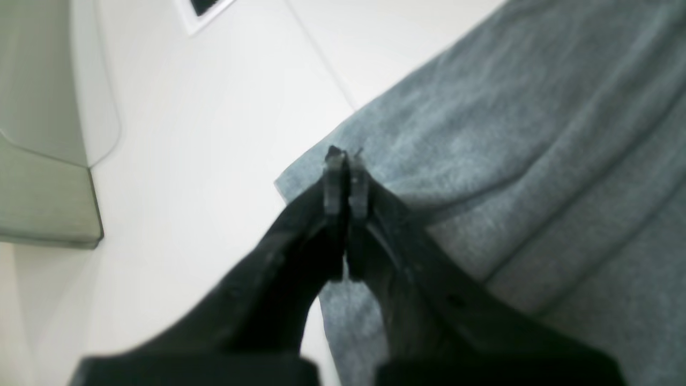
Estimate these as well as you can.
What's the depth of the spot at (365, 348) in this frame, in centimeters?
About 19.8 cm.

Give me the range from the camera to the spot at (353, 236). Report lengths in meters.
About 0.088 m.

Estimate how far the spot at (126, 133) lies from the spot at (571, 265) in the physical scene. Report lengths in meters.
About 0.437 m.

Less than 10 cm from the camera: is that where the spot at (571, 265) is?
Nope.

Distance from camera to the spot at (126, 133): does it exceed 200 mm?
Yep.

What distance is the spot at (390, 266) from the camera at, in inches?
About 3.0 in.

